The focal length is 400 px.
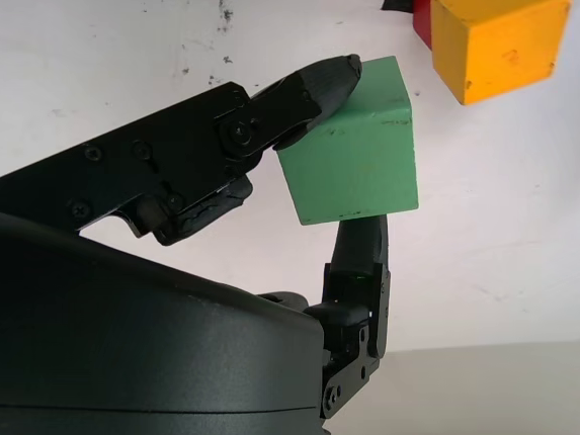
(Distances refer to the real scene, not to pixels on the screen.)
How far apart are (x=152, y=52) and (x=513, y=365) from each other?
83.7 centimetres

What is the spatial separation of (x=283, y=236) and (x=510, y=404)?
606mm

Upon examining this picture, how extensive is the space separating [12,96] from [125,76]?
0.079 m

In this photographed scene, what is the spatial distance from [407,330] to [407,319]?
0.143 ft

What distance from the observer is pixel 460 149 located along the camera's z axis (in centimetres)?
37.0

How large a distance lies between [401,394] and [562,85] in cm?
57.2

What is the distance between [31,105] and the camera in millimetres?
281

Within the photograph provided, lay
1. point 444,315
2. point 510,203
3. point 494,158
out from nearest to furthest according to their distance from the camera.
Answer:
1. point 494,158
2. point 510,203
3. point 444,315

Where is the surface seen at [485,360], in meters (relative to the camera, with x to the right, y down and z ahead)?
(0.383, 0.281, 0.769)

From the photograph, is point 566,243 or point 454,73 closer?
point 454,73

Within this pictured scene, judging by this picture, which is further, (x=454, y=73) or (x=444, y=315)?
(x=444, y=315)

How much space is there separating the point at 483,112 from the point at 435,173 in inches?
2.81

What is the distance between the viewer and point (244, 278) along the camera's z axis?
1.564ft

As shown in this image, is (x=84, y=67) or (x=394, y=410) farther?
(x=394, y=410)

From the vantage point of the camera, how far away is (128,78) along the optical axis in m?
0.276

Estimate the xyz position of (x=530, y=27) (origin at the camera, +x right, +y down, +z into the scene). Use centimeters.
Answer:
(11.5, -9.1, 19.0)

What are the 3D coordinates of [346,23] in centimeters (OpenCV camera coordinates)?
(3.9, -13.2, 27.1)

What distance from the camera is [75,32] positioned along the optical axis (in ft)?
0.821

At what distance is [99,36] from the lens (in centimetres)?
25.4

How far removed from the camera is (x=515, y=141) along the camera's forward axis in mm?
371

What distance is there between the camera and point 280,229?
1.376 feet

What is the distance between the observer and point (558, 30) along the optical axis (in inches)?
7.59

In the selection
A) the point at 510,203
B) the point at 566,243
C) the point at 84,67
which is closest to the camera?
the point at 84,67
